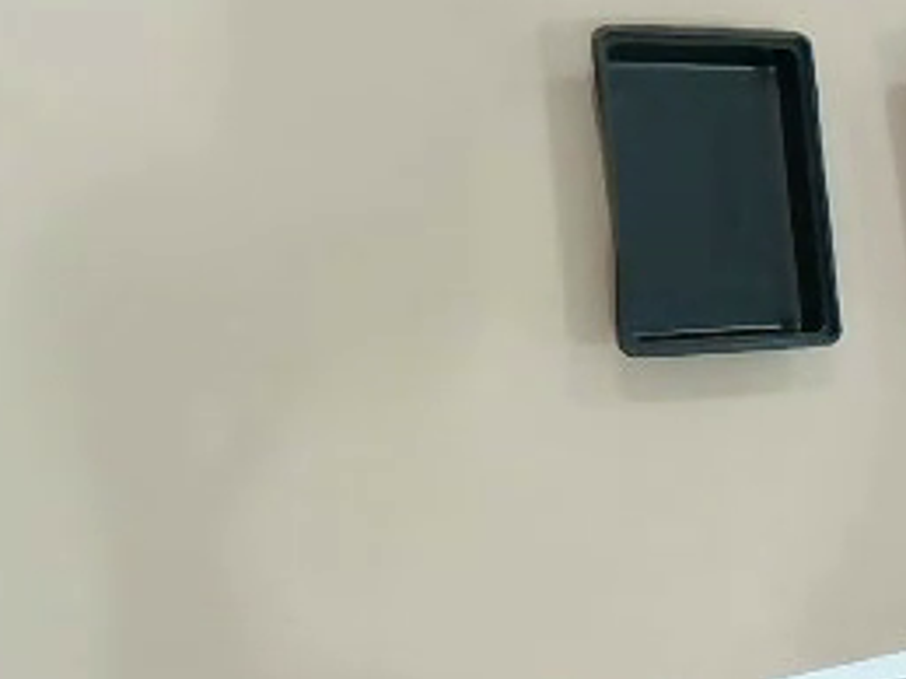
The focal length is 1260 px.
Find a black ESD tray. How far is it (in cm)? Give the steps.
Position in the image: (711, 131)
Opposite edges: (702, 28), (730, 348)
Apparent size = √((730 - 702)² + (348 - 28)²) = 321 px
Real size ≈ 18.9 cm
Depth = focal length × real size / apparent size = 1260 × 18.9 / 321 = 74.2 cm
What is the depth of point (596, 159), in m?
0.71
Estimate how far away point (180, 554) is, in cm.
64.2
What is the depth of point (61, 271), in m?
0.63
